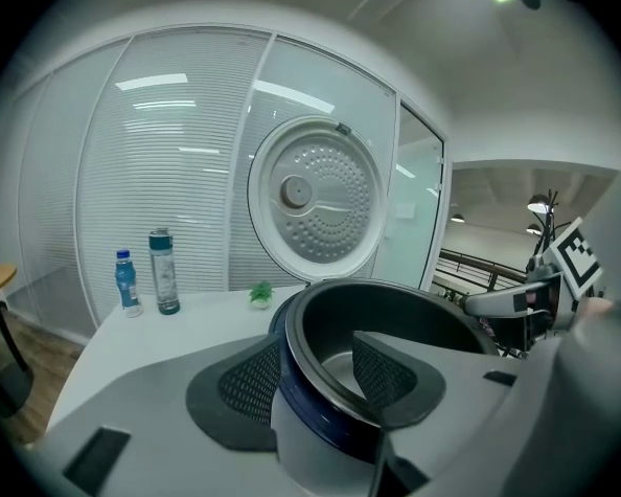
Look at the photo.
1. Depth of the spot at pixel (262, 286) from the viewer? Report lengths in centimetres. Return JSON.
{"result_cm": 53.7}
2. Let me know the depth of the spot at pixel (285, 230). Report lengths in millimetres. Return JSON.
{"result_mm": 220}
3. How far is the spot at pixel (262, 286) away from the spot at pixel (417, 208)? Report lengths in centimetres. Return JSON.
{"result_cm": 171.3}
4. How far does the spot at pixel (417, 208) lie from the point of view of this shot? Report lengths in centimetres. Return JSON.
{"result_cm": 147.5}
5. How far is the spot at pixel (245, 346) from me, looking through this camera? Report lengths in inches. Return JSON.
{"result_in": 2.8}
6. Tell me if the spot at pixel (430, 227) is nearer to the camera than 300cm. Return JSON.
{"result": true}
